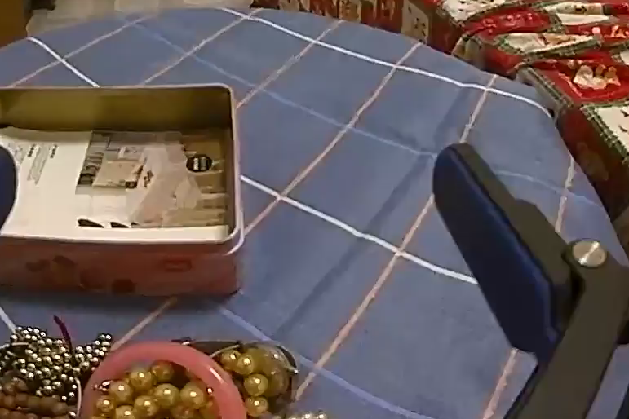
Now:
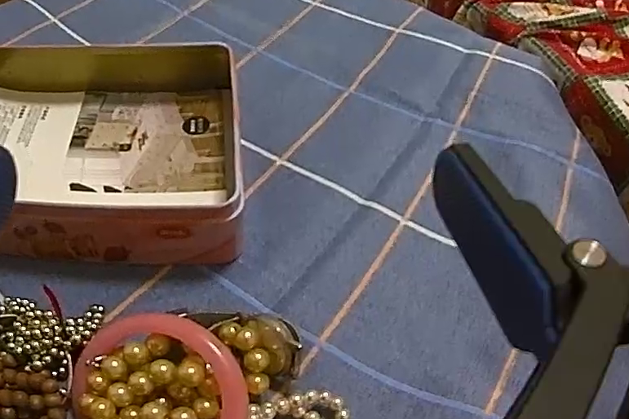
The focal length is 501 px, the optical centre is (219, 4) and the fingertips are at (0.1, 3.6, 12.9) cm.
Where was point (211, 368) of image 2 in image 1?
[212, 392]
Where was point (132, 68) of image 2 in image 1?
[137, 108]
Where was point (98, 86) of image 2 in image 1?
[104, 126]
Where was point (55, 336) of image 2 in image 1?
[65, 362]
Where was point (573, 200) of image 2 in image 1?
[566, 228]
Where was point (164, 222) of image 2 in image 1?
[168, 255]
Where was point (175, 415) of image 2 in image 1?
out of view
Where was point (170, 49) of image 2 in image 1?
[174, 90]
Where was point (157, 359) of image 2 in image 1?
[161, 384]
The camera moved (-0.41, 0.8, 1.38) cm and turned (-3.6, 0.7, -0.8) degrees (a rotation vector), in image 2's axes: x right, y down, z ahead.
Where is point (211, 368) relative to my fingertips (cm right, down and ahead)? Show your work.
Match in image 1: (212, 392)
Lens distortion: too large to triangulate
Estimated depth ≈ 15.5 cm
Right of the camera ≈ -0.3 cm
Down from the camera ≈ 14.0 cm
From the fingertips = (right, down, depth) - fingertips = (-0.3, 14.0, 15.5) - (0.1, 3.6, 12.9) = (-0.4, 10.4, 2.6) cm
If I closed now, would that point be between the fingertips? no
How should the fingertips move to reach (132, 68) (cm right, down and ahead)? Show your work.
Match in image 1: (137, 108)
Lens distortion: small
With the camera's turn undone = (137, 108) rotated by (3.6, -0.7, 0.8) degrees = (130, 75)
Shift in y = 75 - 68 = 7 px, too small to triangulate
Estimated depth ≈ 36.1 cm
Right of the camera ≈ -6.4 cm
Down from the camera ≈ 4.7 cm
From the fingertips = (right, down, depth) - fingertips = (-6.4, 4.7, 36.1) - (0.1, 3.6, 12.9) = (-6.5, 1.1, 23.2) cm
If I closed now, would that point be between the fingertips? no
